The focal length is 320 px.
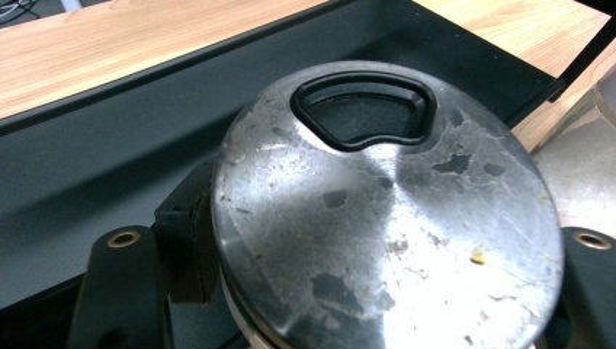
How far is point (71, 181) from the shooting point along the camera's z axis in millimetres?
178

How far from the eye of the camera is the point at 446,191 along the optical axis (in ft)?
0.241

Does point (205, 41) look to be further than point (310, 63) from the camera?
Yes

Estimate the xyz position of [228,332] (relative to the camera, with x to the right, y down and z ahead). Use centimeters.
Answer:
(-3.4, 6.8, 13.5)

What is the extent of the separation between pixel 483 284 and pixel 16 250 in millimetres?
200

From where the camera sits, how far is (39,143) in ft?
0.632

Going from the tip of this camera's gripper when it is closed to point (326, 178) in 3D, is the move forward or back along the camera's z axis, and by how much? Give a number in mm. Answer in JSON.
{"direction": "back", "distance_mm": 37}

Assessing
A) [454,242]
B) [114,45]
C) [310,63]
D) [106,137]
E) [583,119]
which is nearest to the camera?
[454,242]

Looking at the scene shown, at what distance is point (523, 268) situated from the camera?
64 mm

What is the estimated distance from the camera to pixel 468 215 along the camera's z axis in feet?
0.230

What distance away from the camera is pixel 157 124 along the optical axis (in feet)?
0.677

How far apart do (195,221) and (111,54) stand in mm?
259

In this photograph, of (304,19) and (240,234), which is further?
(304,19)

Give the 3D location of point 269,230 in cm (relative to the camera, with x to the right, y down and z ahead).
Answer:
(-0.8, 1.2, 6.8)

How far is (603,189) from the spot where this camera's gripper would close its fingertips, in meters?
0.131

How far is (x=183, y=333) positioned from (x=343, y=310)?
0.106 meters

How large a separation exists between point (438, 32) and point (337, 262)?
11.36 inches

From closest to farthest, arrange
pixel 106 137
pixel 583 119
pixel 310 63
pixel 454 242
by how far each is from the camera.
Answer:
1. pixel 454 242
2. pixel 583 119
3. pixel 106 137
4. pixel 310 63

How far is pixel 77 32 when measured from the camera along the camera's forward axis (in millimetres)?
284

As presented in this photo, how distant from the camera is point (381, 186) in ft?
0.242

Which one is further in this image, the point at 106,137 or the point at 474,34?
the point at 474,34

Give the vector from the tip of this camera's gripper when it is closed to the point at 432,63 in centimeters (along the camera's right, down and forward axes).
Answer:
(9.3, -9.8, 14.6)

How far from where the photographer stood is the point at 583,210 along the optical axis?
156 millimetres

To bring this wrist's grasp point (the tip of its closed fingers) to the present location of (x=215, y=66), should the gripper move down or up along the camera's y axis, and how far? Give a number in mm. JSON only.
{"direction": "up", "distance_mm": 91}

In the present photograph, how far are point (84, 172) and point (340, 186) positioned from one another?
0.174 m

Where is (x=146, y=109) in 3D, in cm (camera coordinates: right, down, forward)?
(-11.0, -4.4, 21.4)
